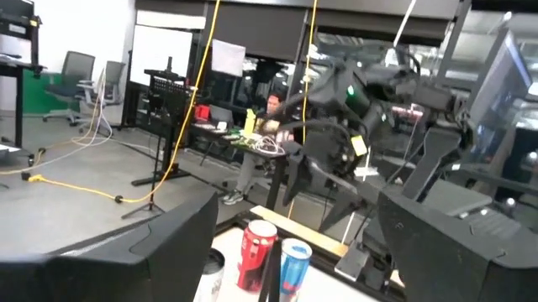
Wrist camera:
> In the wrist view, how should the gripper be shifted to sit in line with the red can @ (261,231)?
Slide 0.030 m to the left and 0.246 m down.
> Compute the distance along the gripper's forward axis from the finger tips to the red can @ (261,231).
Looks like 0.320 m.
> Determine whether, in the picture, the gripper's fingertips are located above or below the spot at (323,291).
The gripper's fingertips appear above the spot at (323,291) in the picture.
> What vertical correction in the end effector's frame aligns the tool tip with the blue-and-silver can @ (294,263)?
The TCP, moving up or down in the gripper frame to center on the blue-and-silver can @ (294,263), needs to go 0.258 m down.
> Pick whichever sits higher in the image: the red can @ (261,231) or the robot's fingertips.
In the image, the robot's fingertips appear higher than the red can @ (261,231).
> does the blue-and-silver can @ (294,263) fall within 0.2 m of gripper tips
No
